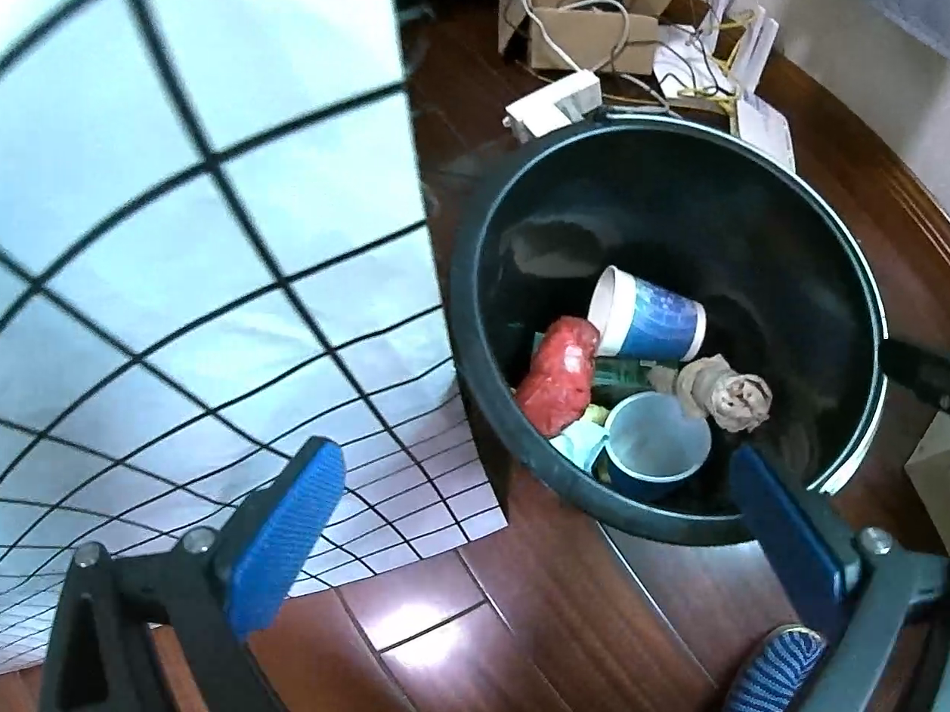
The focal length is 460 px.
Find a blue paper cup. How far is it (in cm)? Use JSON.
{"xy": [645, 322], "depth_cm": 34.3}
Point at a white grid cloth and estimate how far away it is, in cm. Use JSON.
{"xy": [187, 254], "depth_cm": 7.4}
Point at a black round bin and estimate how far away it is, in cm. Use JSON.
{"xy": [674, 202], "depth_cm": 31.3}
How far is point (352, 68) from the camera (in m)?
0.067
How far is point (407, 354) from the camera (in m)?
0.156
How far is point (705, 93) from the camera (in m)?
0.615
